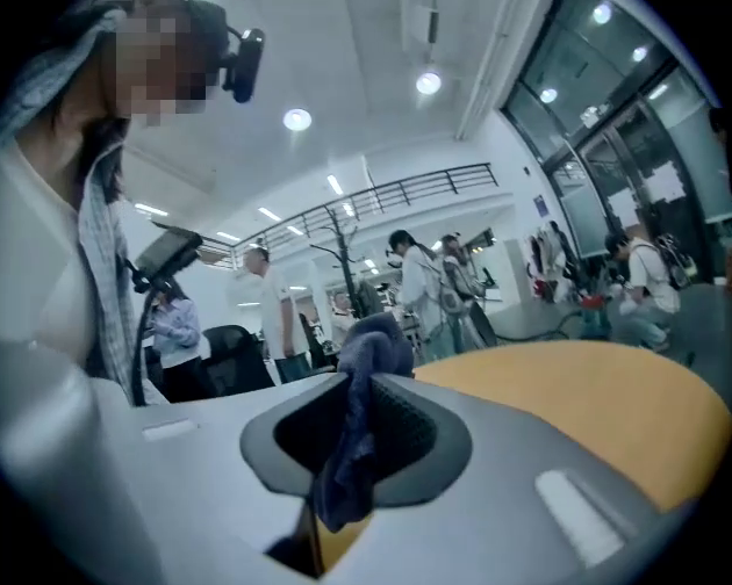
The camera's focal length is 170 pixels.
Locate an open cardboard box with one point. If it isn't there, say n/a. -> n/a
